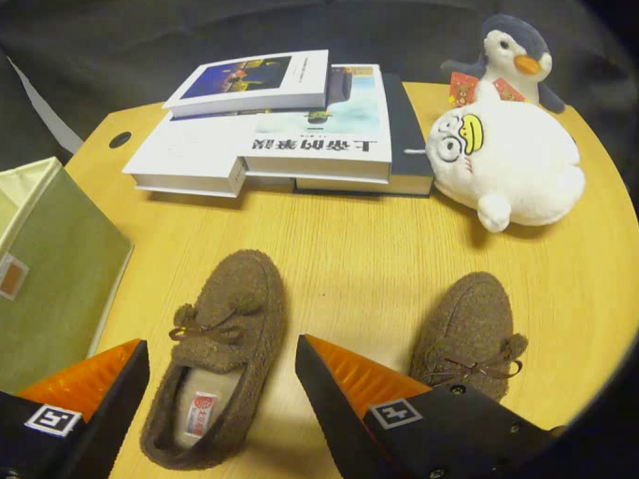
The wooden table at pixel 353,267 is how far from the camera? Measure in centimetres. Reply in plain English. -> The distance between the lens and the wooden table at pixel 353,267 is 31.7 cm.
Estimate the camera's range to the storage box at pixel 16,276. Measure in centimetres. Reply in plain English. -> From the viewpoint of this photo, the storage box at pixel 16,276 is 16.2 cm away.
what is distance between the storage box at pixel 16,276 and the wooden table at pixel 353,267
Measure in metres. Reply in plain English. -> Measured in 3D, the distance from the storage box at pixel 16,276 to the wooden table at pixel 353,267 is 0.324 m.
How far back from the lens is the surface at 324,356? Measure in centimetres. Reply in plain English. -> Seen from the camera, the surface at 324,356 lies at a depth of 12.6 cm.
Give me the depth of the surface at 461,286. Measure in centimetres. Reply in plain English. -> The surface at 461,286 is at a depth of 23.7 cm.
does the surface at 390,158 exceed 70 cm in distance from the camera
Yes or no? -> No.
